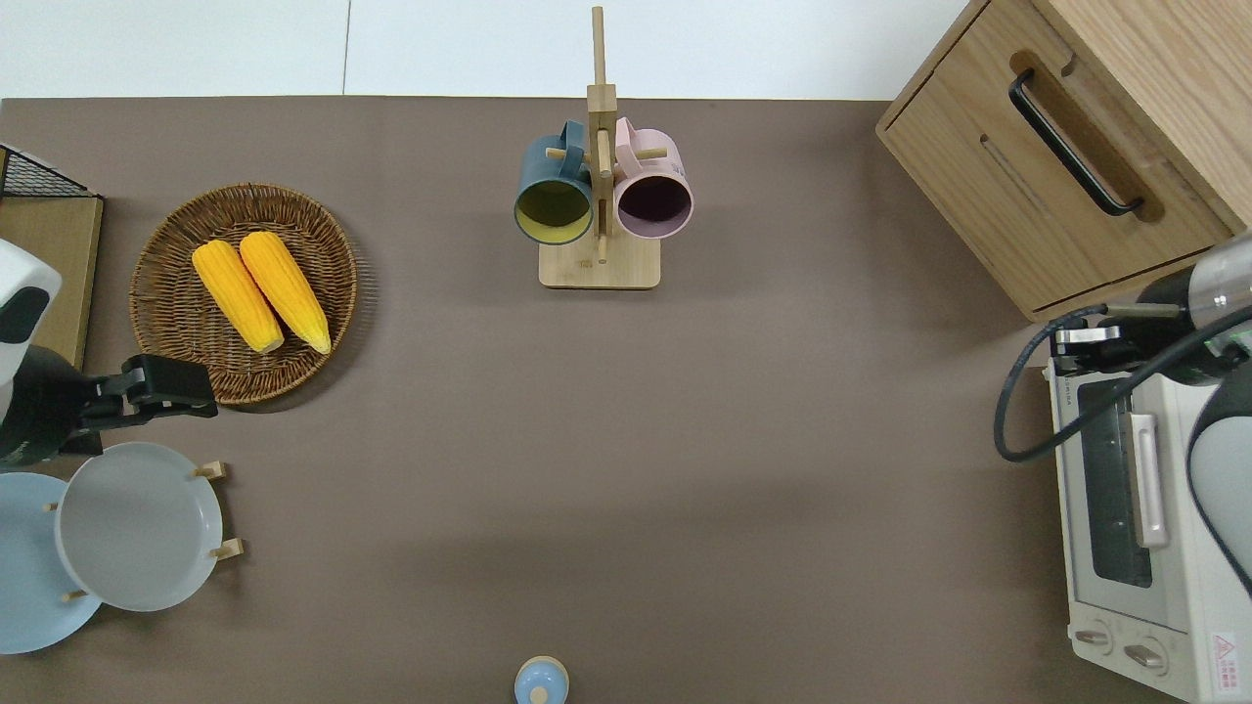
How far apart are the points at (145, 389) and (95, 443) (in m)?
0.144
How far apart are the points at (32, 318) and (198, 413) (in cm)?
15.9
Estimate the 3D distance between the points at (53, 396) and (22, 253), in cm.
8.5
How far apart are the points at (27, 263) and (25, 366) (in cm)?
6.5
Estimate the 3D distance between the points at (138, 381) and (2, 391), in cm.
7.9
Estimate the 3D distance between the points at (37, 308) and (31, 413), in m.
0.063
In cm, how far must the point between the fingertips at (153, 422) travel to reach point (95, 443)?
4.2
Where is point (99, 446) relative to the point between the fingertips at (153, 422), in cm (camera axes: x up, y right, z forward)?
-1.7, -3.8, -0.4
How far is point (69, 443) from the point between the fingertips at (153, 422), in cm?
5.1
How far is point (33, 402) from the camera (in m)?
0.373
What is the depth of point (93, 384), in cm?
41.8
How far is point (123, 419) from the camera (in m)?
0.445
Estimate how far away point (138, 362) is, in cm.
42.5
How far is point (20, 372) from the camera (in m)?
0.367
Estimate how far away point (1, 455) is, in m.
0.371
